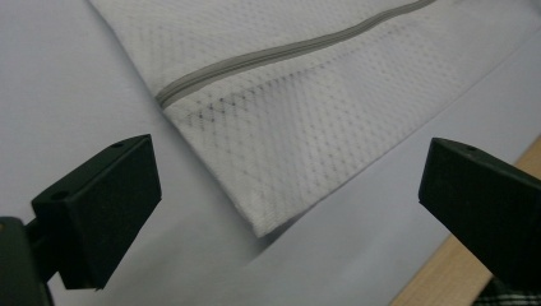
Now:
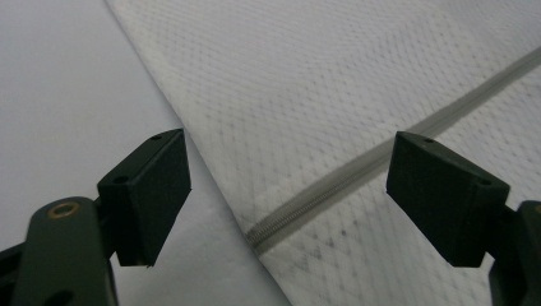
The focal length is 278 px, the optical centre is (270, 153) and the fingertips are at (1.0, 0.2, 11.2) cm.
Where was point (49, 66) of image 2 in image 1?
out of view
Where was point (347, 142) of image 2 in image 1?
[245, 41]
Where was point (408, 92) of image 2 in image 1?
[301, 20]
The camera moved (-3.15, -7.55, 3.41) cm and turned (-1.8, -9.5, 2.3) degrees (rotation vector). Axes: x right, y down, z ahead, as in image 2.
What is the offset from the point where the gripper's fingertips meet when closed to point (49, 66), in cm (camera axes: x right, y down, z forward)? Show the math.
Same point in image 1: out of view, so can't triangulate
Depth ≈ 17.6 cm
Right of the camera ≈ -14.2 cm
Down from the camera ≈ -5.5 cm
From the fingertips = (right, down, depth) - fingertips = (-14.2, -5.5, 17.6) - (1.0, 0.2, 11.2) = (-15.2, -5.7, 6.4) cm
Would the fingertips close on that exact spot? no
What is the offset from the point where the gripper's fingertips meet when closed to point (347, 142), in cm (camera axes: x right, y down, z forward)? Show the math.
Same point in image 1: (245, 41)
Lens distortion: small
With the camera's turn undone = (245, 41) rotated by (1.8, 9.5, -2.3) degrees = (286, 31)
Disparity in y = 31 - 142 = -111 px
Pixels from centre = 31 - 153 = -122 px
Depth = (focal length * move down - pixels from centre * move ahead) / disparity = (278 * (-7.55) - (-122) * 3.41) / (-111) = (-2098.9 - (-416.02)) / (-111) = -1682.88 / (-111) = 15.2 cm
Right of the camera = (x - centre x) * depth / focal length = (347 - 270) * 15.2 / 278 = 4.2 cm
Down from the camera = (y - centre y) * depth / focal length = (142 - 153) * 15.2 / 278 = -0.6 cm
From the fingertips = (right, down, depth) - fingertips = (4.2, -0.6, 15.2) - (1.0, 0.2, 11.2) = (3.2, -0.8, 4.0) cm
Would the fingertips close on that exact spot? no
